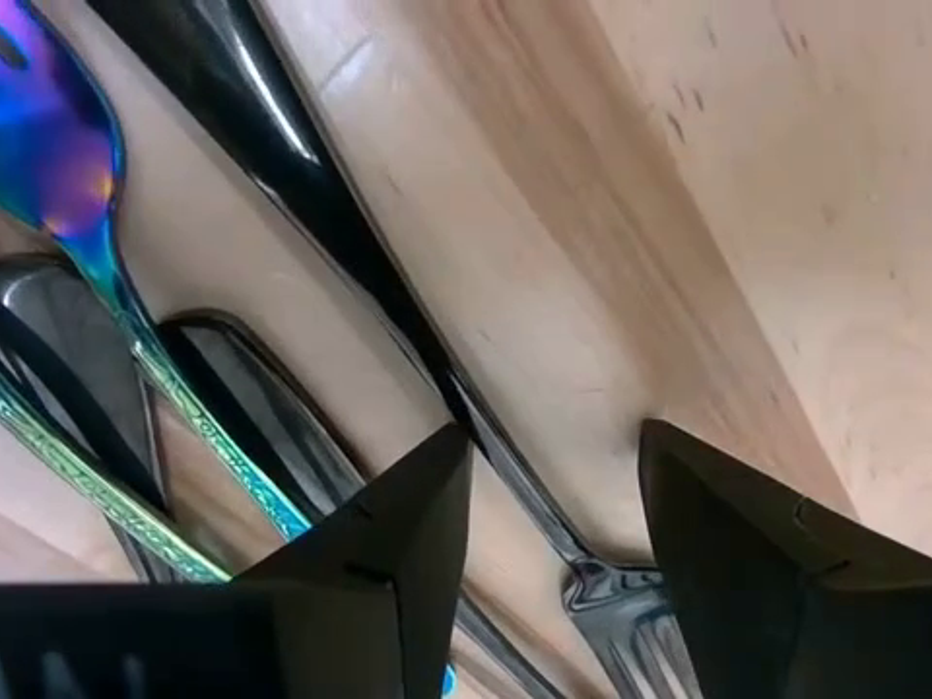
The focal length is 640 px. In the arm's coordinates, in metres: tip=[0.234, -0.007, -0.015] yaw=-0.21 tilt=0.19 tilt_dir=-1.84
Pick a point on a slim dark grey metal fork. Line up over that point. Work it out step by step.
Slim dark grey metal fork: pixel (511, 468)
Spot straight below the gripper: (572, 455)
Gap right in the image ≈ -0.010 m
Gap up in the image ≈ -0.002 m
Image right, in the arm's axes = (cos(yaw), sin(yaw)) = (cos(-0.21), sin(-0.21)) = (0.978, -0.208)
Image up, in the arm's axes = (-sin(yaw), cos(yaw)) = (0.208, 0.978)
Move = gap right * image right + gap up * image up = -0.010 * (0.978, -0.208) + (-0.002) * (0.208, 0.978) = (-0.010, 0.000) m
Goal = tip + move = (0.234, -0.007) + (-0.010, 0.000) = (0.224, -0.007) m
Length of the move = sqrt((-0.010)^2 + 0.000^2) = 0.010 m
Lined up before moving (within 0.02 m)? 0.010 < 0.02, so yes
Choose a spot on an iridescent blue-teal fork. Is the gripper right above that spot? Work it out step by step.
Iridescent blue-teal fork: pixel (49, 214)
Spot straight below the gripper: (572, 455)
Gap right in the image ≈ -0.069 m
Gap up in the image ≈ 0.046 m
Image right, in the arm's axes = (cos(yaw), sin(yaw)) = (cos(-0.21), sin(-0.21)) = (0.978, -0.208)
Image up, in the arm's axes = (-sin(yaw), cos(yaw)) = (0.208, 0.978)
Move = gap right * image right + gap up * image up = -0.069 * (0.978, -0.208) + 0.046 * (0.208, 0.978) = (-0.058, 0.059) m
Goal = tip + move = (0.234, -0.007) + (-0.058, 0.059) = (0.176, 0.052) m
Length of the move = sqrt((-0.058)^2 + 0.059^2) = 0.083 m
Lined up (within 0.02 m)? 0.083 >= 0.02, so no
